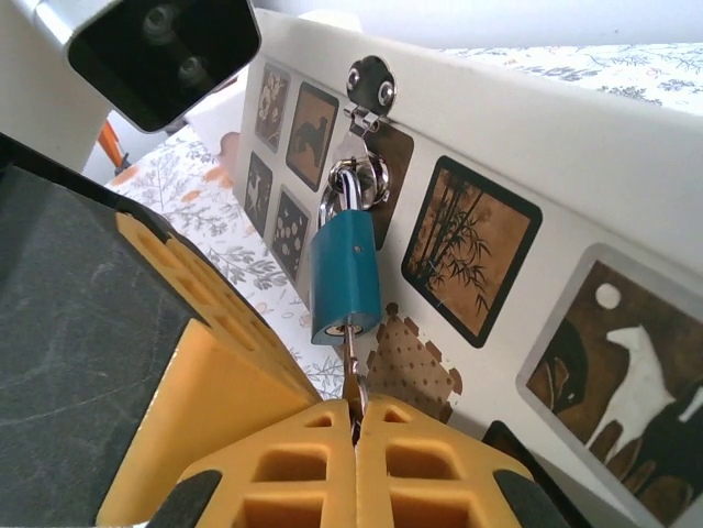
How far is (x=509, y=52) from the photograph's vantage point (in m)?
0.453

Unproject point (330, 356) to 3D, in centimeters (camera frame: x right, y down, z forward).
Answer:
(-1.4, 5.6, 26.0)

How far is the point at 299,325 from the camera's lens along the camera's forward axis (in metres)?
0.287

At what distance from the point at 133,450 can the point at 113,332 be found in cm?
1.9

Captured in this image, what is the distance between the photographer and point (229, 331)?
3.42 inches

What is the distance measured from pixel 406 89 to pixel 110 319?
7.5 cm

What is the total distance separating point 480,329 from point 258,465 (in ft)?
0.151

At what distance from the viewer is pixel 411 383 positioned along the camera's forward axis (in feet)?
0.307

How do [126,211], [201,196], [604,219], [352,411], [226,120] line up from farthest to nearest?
[201,196], [226,120], [126,211], [352,411], [604,219]

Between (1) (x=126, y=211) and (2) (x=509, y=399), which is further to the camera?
(1) (x=126, y=211)

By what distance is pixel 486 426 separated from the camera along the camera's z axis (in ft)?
0.259

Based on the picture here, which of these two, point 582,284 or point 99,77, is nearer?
point 582,284

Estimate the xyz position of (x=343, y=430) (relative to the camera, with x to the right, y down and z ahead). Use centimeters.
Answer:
(-0.2, 2.9, 7.5)

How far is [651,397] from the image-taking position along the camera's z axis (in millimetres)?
55

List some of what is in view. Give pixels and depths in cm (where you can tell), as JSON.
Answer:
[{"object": "blue padlock", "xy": [345, 274], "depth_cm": 9.5}, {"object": "key", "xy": [353, 358], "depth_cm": 9.3}, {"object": "beige box", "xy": [515, 143]}]

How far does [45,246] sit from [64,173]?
3.3 cm

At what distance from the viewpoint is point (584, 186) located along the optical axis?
63 millimetres

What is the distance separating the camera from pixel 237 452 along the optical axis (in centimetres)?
6.9
